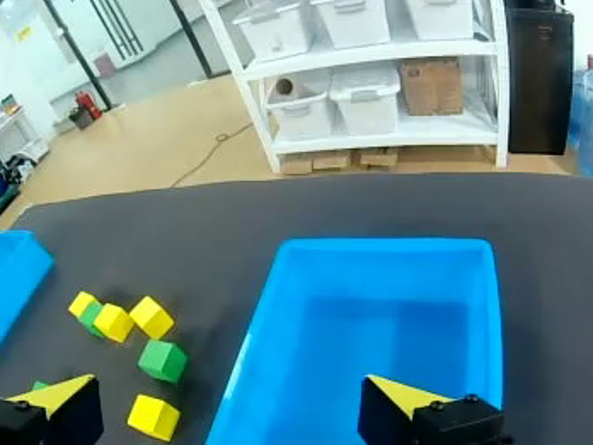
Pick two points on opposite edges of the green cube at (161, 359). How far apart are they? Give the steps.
Physical size: about 4.2 cm
Edges: (143, 350), (183, 370)
Size in the image = sqrt((183 - 143)^2 + (370 - 350)^2) = 45 px
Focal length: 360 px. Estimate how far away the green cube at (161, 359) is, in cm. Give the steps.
Distance = focal length * physical size / size in the image = 360 * 4.2 / 45 = 33.6 cm
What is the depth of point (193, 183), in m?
1.986
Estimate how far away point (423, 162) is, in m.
1.416
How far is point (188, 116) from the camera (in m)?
2.700
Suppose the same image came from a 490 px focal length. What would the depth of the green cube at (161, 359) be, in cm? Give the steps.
Distance = focal length * physical size / size in the image = 490 * 4.2 / 45 = 45.7 cm
